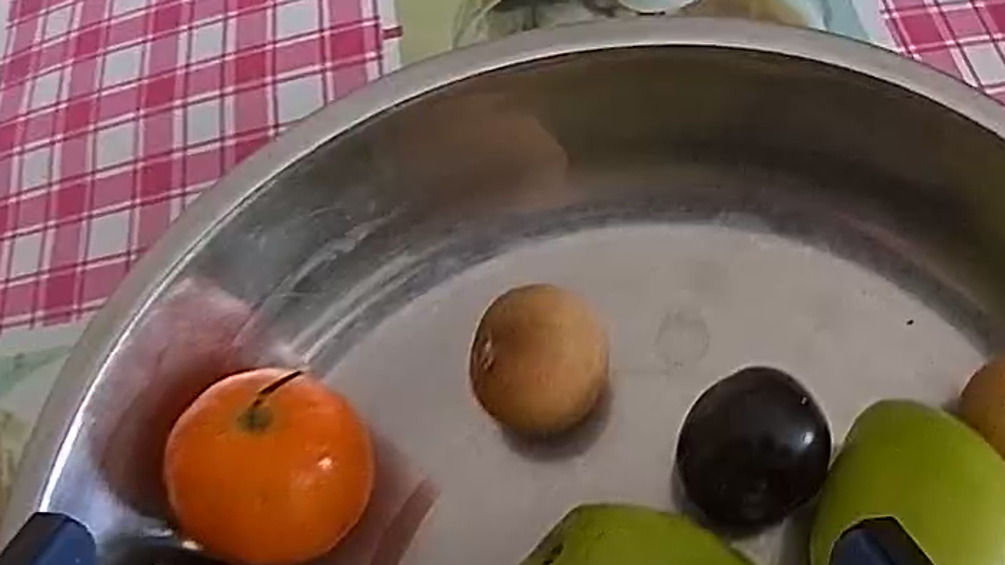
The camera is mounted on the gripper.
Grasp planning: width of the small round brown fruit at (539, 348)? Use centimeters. 2.5 cm
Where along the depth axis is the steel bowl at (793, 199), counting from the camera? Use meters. 0.170 m
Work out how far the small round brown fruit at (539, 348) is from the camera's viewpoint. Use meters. 0.153 m
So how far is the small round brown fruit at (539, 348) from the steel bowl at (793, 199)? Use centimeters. 6.4 cm
